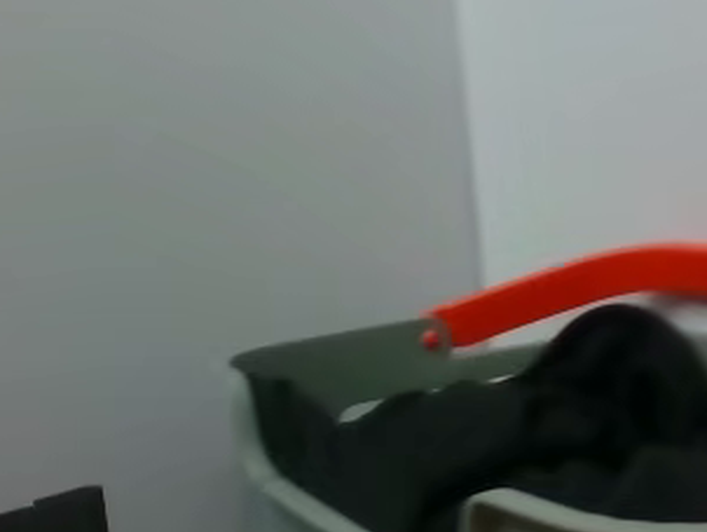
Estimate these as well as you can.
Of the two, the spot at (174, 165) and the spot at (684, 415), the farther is the spot at (174, 165).
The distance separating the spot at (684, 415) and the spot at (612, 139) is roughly sixteen centimetres.
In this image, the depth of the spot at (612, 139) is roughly seventy-six centimetres.
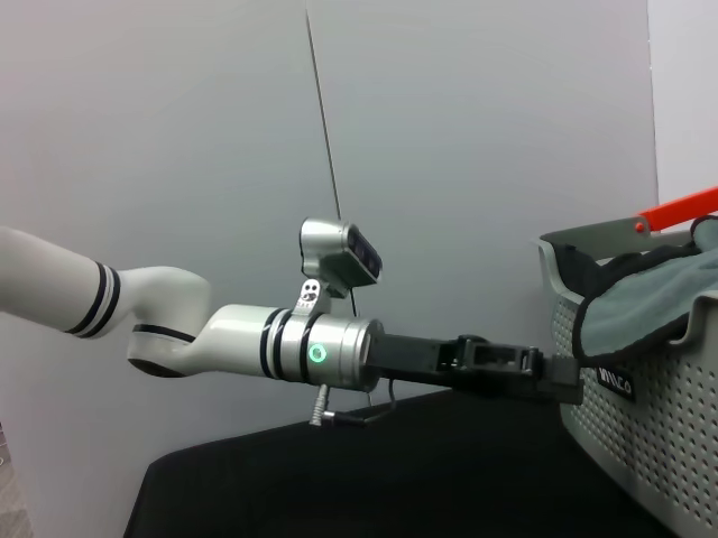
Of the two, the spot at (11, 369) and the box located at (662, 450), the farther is the spot at (11, 369).
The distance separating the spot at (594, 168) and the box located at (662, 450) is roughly forty-three centimetres.
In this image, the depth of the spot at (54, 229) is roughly seventy-one centimetres.
